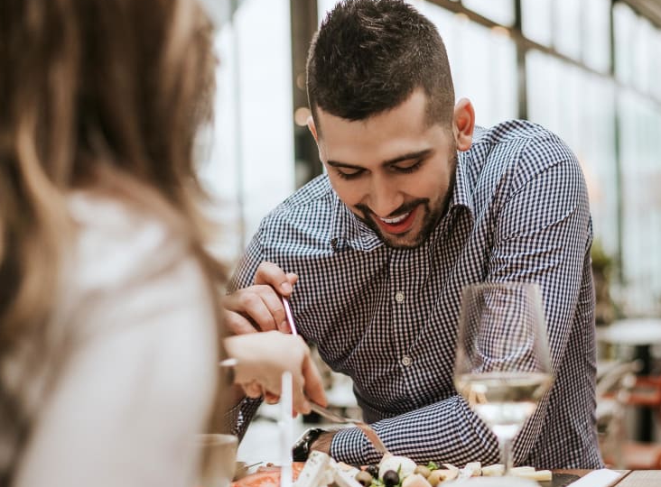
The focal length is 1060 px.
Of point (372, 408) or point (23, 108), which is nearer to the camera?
point (23, 108)

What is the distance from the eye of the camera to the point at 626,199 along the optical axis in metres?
12.5

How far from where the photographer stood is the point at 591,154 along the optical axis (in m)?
10.9

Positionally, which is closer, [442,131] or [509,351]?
[509,351]

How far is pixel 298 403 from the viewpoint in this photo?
1200 millimetres

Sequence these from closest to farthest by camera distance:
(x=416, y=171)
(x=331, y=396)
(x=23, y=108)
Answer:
(x=23, y=108) → (x=416, y=171) → (x=331, y=396)

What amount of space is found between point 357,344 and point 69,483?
1.32m

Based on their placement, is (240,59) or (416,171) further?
(240,59)

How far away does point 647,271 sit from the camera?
44.0ft

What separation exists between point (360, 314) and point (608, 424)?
2.36m

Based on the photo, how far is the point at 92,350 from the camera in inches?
25.1

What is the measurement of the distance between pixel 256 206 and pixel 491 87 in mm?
3583

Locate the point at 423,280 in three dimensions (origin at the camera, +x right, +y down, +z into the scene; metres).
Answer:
(0.17, 0.07, 1.89)

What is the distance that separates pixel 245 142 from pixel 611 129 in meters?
7.78

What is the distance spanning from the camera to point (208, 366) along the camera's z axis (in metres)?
0.67

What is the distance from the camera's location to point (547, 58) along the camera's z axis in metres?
9.56

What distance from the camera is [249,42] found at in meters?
5.04

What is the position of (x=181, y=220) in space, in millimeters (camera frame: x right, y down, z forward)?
(-99, -15, 698)

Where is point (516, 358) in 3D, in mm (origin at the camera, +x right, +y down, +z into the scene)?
(197, 122, 1117)

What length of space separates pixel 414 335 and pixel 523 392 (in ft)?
2.53

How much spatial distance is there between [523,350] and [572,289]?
0.65 meters

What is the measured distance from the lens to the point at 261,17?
16.9ft

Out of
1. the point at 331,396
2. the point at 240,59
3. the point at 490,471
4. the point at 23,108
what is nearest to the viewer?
the point at 23,108
